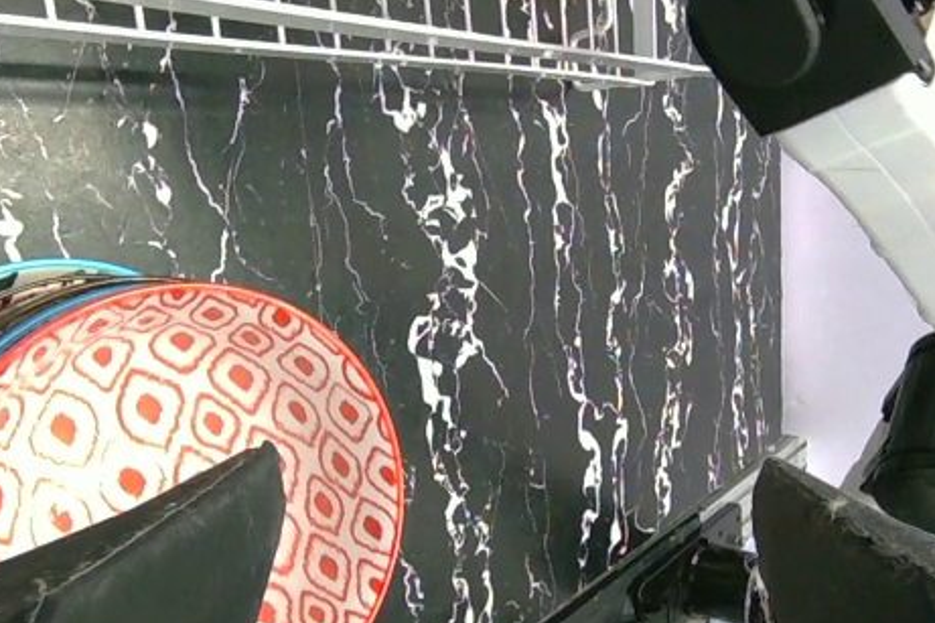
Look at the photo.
How far sideways must you move the gripper to be aligned with the red-lattice bowl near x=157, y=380? Roughly is fine. Use a full sentence.
Compared with the fingertips, the red-lattice bowl sits off to the side by 4 inches left.
Along the gripper's pointing direction, would the red-lattice bowl lie beyond a 3.9 inches advance?
no
